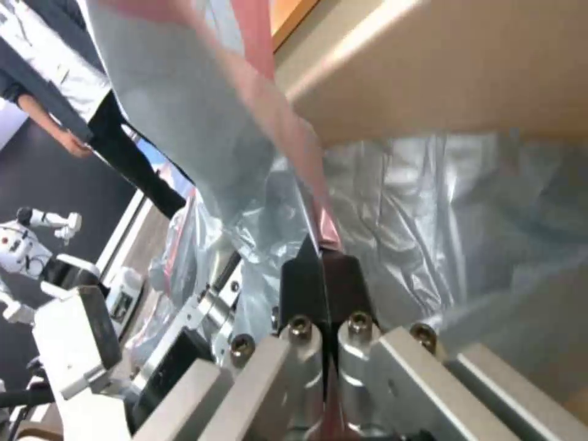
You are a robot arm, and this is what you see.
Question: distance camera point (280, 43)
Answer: Approx. 398 mm

